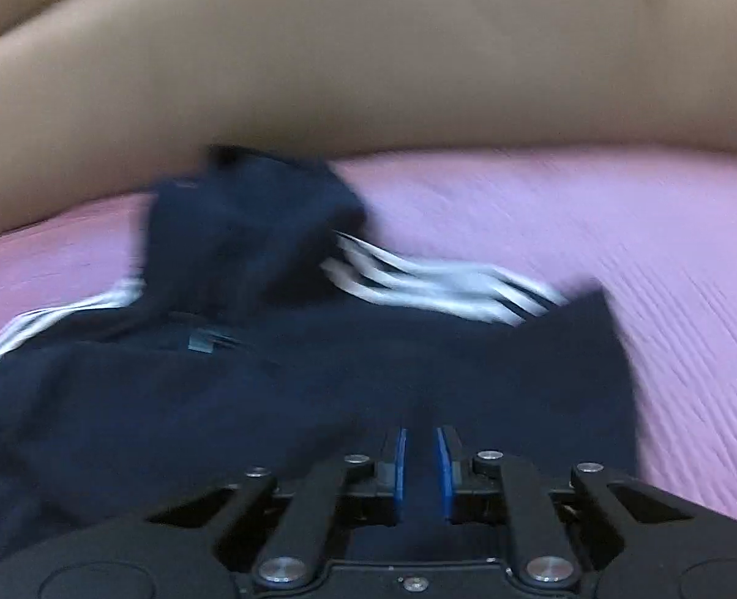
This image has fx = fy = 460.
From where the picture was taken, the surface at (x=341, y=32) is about 49.5cm away.
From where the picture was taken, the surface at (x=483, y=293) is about 33.2cm away.
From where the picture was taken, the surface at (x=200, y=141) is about 56.5cm away.
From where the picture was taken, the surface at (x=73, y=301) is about 41.1cm away.
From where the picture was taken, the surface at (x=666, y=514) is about 6.4cm away.
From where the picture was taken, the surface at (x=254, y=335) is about 32.4cm away.
